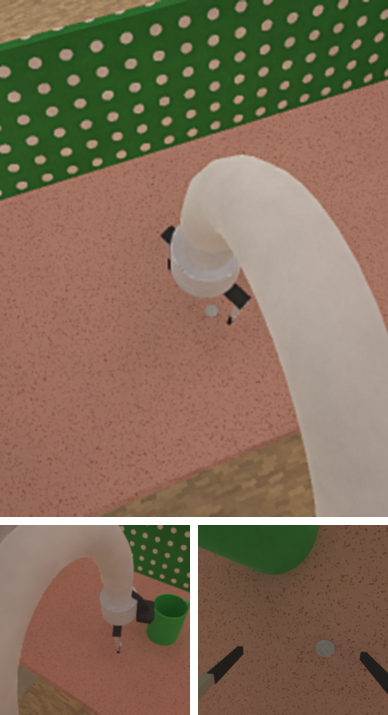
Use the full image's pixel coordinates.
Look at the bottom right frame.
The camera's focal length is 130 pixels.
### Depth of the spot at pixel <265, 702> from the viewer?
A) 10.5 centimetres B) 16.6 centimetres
B

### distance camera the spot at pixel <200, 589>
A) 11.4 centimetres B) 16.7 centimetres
B

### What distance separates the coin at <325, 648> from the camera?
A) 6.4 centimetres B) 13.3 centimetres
B

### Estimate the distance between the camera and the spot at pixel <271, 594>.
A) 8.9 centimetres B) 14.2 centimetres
B

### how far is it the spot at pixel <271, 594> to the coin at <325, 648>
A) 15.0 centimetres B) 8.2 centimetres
B

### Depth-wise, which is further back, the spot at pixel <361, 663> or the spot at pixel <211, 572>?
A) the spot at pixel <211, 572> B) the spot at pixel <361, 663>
A

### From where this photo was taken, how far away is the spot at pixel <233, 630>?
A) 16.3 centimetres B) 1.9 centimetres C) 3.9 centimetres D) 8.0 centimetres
A

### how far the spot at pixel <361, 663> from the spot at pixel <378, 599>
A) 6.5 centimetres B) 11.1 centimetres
A

